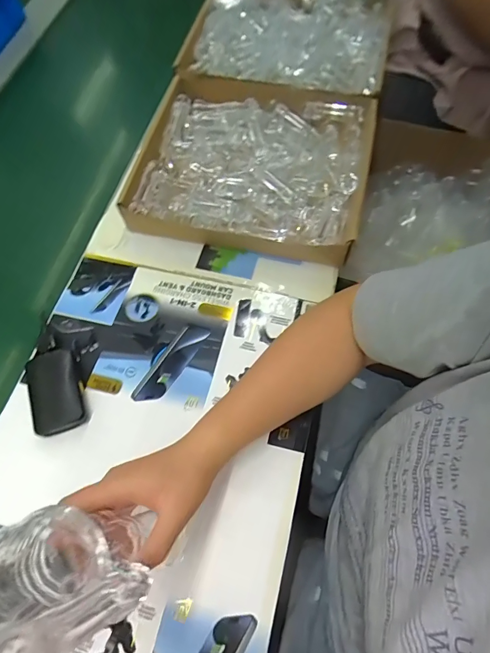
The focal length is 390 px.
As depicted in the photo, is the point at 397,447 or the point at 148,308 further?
the point at 148,308

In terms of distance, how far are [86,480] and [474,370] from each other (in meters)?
0.376

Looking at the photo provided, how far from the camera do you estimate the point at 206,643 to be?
0.347 m

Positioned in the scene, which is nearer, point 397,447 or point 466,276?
point 466,276

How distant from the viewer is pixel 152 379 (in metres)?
0.457

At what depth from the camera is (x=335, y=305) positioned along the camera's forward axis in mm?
410

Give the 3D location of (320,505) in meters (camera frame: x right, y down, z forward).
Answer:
(0.112, 0.266, 0.584)

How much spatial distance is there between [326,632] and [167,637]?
8.34 inches

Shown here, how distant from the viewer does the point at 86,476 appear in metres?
0.409

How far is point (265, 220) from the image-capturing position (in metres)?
0.522

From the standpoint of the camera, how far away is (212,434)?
353 millimetres

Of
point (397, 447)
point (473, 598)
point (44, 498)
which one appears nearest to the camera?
point (473, 598)

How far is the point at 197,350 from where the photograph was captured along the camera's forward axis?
0.467 meters

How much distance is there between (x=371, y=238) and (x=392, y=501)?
1.816 ft

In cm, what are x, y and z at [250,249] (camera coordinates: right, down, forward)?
(0.7, -10.0, 51.1)

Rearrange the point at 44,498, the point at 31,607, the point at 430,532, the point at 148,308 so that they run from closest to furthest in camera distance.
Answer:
the point at 31,607 → the point at 430,532 → the point at 44,498 → the point at 148,308

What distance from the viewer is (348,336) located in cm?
39.7

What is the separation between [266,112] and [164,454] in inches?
19.90

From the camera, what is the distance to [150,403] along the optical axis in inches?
17.48

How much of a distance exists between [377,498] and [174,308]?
30.9 centimetres

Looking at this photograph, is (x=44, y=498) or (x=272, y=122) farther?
(x=272, y=122)

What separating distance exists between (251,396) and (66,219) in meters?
1.120

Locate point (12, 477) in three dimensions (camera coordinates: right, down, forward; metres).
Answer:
(-0.245, 0.160, 0.415)
